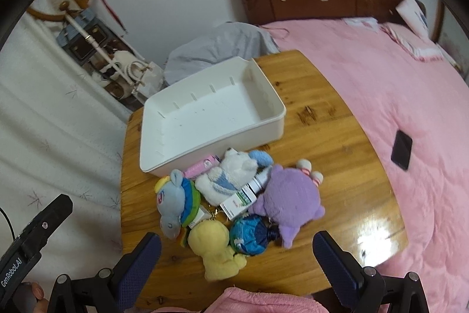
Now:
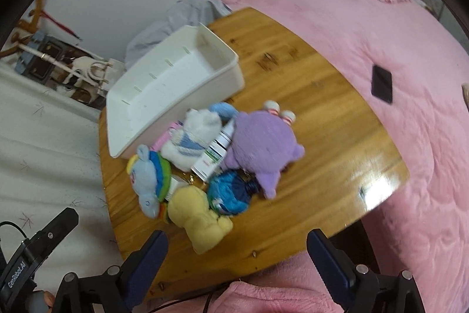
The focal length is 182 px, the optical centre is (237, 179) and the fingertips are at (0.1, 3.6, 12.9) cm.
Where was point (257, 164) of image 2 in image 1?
[283, 218]
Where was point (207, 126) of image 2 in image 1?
[245, 171]
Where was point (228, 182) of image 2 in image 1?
[252, 226]
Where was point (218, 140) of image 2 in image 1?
[249, 184]
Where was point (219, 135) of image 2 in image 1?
[252, 180]
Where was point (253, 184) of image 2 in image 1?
[274, 232]
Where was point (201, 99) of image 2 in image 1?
[242, 141]
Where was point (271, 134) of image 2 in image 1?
[302, 194]
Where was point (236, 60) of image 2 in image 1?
[283, 114]
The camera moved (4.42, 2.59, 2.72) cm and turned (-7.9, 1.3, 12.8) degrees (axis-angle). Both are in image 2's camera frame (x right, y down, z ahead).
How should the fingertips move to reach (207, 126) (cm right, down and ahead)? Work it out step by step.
Same point in image 1: (245, 171)
Lens distortion: small
Corrected for the turn = (245, 171) rotated by (7.9, -1.3, -12.8) degrees = (236, 145)
Shift in x = 236 − 207 = 29 px
Pixels from centre = 236 − 237 = -1 px
Depth = (focal length × move right − pixels from centre × move ahead) / shift = (182 × 4.42 − (-1) × 2.72) / 29 = (804.44 − (-2.72)) / 29 = 807.16 / 29 = 27.8 cm
Right of the camera ≈ -4.8 cm
Down from the camera ≈ -8.5 cm
From the fingertips = (right, down, depth) − fingertips = (-4.8, -8.5, 27.8) − (0.1, 3.6, 12.9) = (-4.9, -12.1, 14.9) cm
Would the fingertips close on that exact spot? no
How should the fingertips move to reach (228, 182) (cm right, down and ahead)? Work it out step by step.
Same point in image 1: (252, 226)
Lens distortion: small
Corrected for the turn = (252, 226) rotated by (7.9, -1.3, -12.8) degrees = (255, 196)
Shift in x = 255 − 228 = 27 px
Pixels from centre = 255 − 237 = 18 px
Depth = (focal length × move right − pixels from centre × move ahead) / shift = (182 × 4.42 − 18 × 2.72) / 27 = (804.44 − 48.96) / 27 = 755.48 / 27 = 28.0 cm
Right of the camera = (x − centre x) × depth / focal length = (228 − 237) × 28.0 / 182 = -1.4 cm
Down from the camera = (y − centre y) × depth / focal length = (182 − 179) × 28.0 / 182 = 0.5 cm
From the fingertips = (right, down, depth) − fingertips = (-1.4, 0.5, 28.0) − (0.1, 3.6, 12.9) = (-1.5, -3.1, 15.1) cm
Would the fingertips close on that exact spot? no
